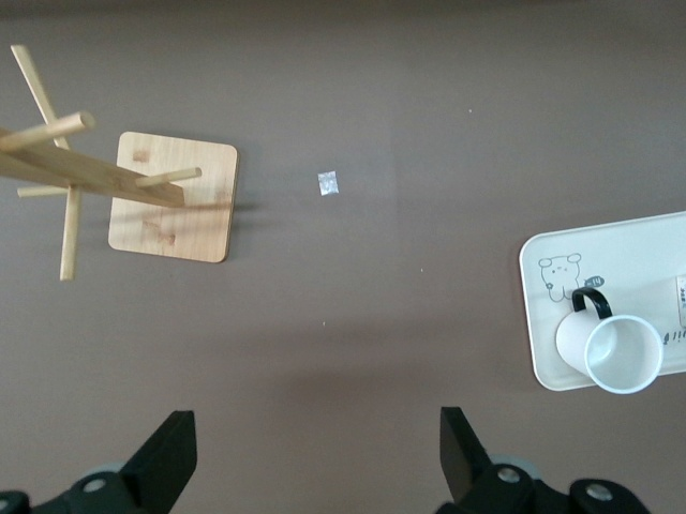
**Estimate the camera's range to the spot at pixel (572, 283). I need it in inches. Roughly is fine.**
22 in

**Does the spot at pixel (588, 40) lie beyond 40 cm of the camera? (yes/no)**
yes

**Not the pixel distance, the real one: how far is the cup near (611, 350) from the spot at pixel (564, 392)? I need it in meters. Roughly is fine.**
0.09 m

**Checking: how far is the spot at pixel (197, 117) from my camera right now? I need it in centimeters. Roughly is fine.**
56 cm

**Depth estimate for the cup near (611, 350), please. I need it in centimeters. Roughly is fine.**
57 cm

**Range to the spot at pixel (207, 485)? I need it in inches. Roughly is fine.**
23 in

